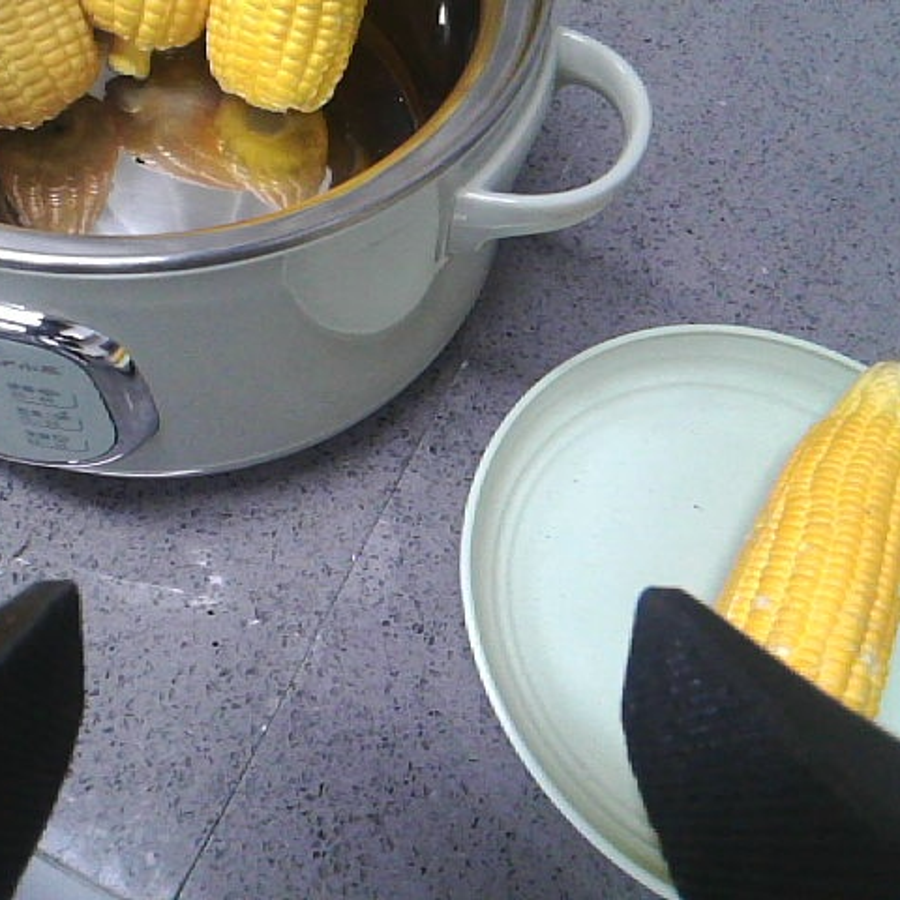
Operator: Considering only straight-line distance, is the pale plate at (623, 479) more than 30 centimeters from the gripper's fingertips?
A) No B) Yes
Robot: A)
Operator: Looking at the picture, would you say the pale plate at (623, 479) is left or right of the corn?
A) right B) left
Robot: B)
Operator: Suppose the gripper extends 26 centimeters forward. Do the fingertips end up beyond the point level with the corn?
A) Yes B) No
Robot: A)
